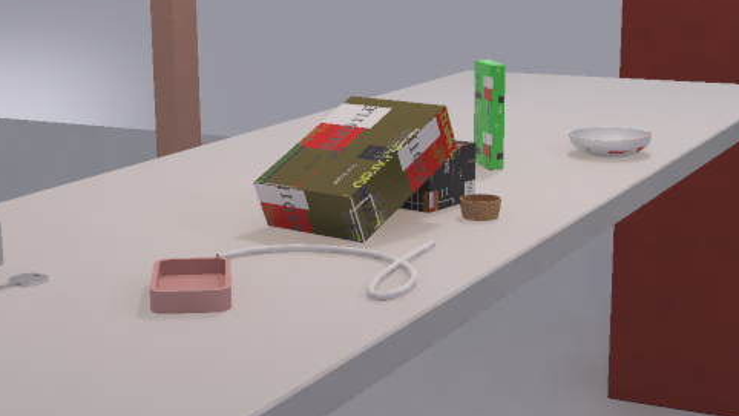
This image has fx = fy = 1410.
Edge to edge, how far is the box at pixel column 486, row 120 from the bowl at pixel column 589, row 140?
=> 96mm.
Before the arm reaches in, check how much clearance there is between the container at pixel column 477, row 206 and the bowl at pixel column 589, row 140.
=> 286mm.
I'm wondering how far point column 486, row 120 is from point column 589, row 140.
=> 126mm.
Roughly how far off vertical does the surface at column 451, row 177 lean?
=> 0°.
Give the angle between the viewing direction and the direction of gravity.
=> 78°.
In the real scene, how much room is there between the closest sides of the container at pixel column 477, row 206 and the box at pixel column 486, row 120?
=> 199mm.
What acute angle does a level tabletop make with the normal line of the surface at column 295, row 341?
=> 90°.
